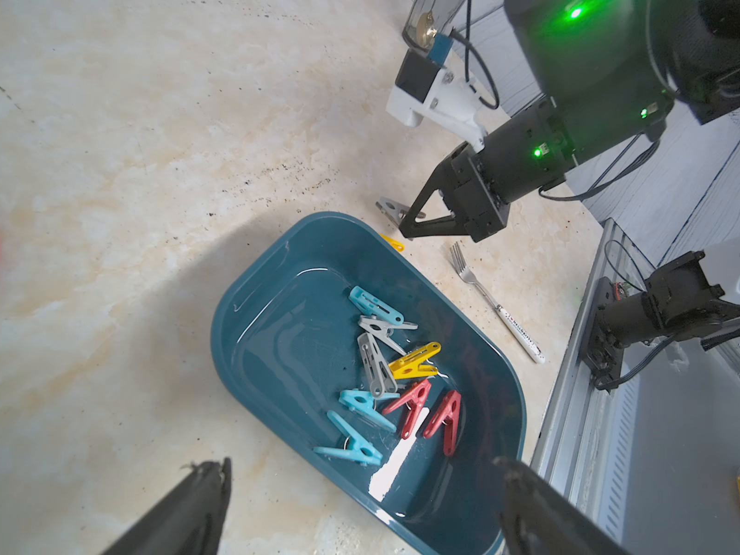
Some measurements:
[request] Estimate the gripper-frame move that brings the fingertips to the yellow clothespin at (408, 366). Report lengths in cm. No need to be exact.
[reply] It's 5 cm right, 10 cm down and 16 cm forward in the gripper's frame.
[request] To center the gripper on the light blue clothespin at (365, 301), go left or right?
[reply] Pretty sure it's right.
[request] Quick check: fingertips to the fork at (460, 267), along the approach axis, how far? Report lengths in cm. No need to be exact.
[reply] I'd say 30 cm.
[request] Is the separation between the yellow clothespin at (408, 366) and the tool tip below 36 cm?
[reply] Yes
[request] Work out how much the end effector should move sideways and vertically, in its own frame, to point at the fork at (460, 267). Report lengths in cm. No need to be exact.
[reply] The in-plane displacement from the gripper axis to the fork at (460, 267) amounts to 14 cm right and 6 cm down.
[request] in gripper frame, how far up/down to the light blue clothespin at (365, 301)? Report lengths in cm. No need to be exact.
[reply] Go 5 cm down.
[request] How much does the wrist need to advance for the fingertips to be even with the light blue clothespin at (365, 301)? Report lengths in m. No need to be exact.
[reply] Still 0.19 m.
